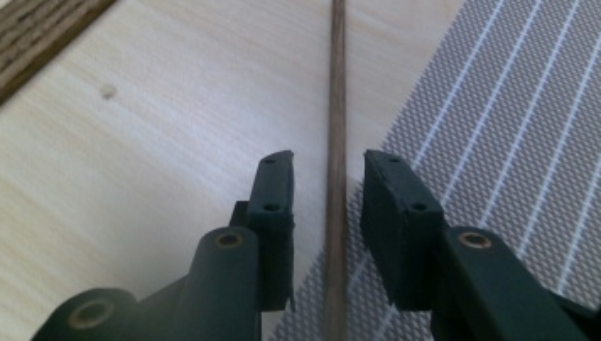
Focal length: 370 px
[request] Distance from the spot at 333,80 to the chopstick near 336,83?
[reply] 2 millimeters
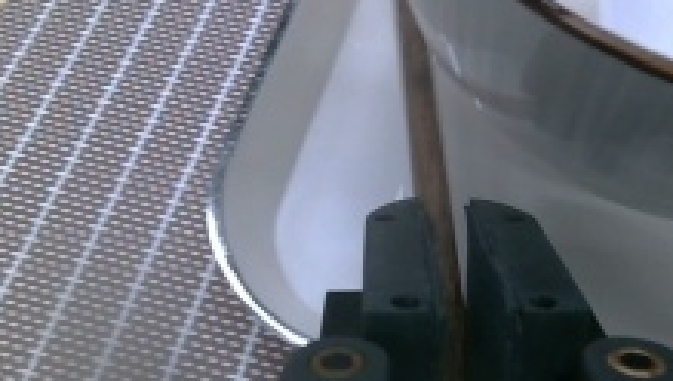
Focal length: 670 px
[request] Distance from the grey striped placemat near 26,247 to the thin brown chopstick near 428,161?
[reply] 83 millimeters
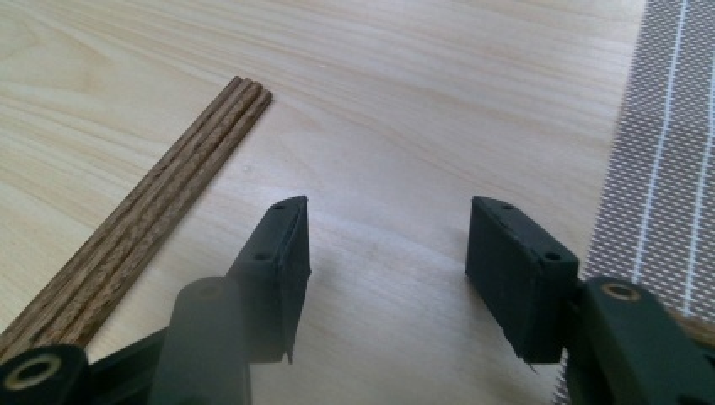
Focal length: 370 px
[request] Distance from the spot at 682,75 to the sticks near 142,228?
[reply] 197 millimeters
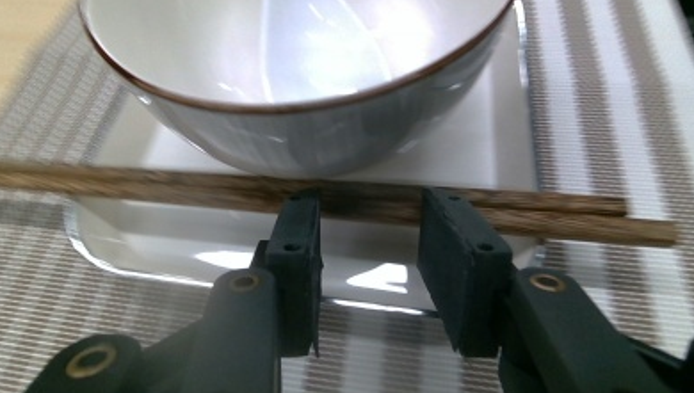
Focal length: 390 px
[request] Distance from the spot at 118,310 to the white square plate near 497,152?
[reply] 143 millimeters
